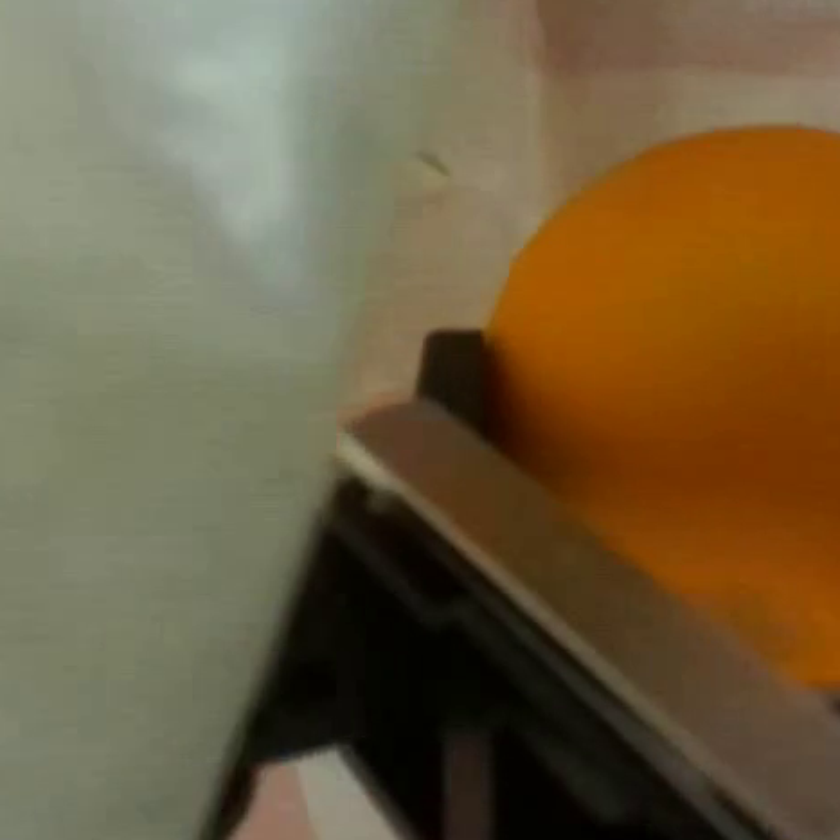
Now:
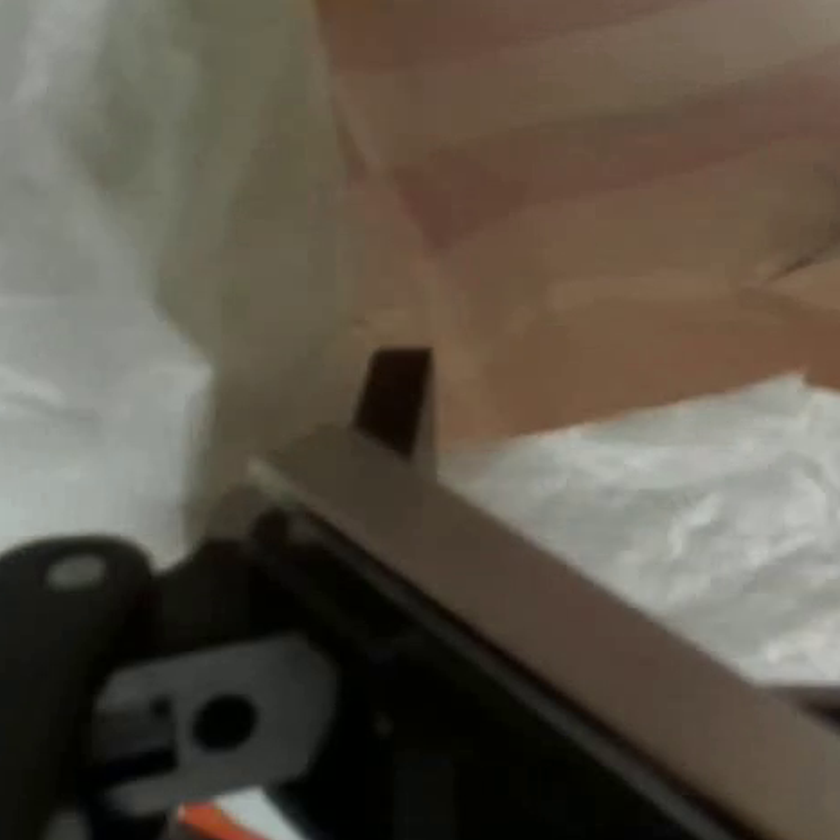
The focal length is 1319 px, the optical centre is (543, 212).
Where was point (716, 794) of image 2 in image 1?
on the gripper
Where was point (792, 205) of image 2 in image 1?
out of view
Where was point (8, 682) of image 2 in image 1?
on the gripper
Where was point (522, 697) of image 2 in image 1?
on the gripper
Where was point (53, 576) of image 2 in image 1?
on the gripper
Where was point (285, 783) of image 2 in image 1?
on the gripper
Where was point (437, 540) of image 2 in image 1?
on the gripper
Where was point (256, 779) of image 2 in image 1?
on the gripper
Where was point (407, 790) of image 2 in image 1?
on the gripper
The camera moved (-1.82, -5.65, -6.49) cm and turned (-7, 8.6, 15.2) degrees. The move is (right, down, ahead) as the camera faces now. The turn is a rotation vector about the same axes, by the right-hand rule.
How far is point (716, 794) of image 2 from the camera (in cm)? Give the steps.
In image 1: it moves with the camera, so can't triangulate
Depth by eye ≈ 7.4 cm
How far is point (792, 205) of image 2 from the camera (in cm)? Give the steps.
In image 1: out of view, so can't triangulate
Depth by eye ≈ 30.6 cm
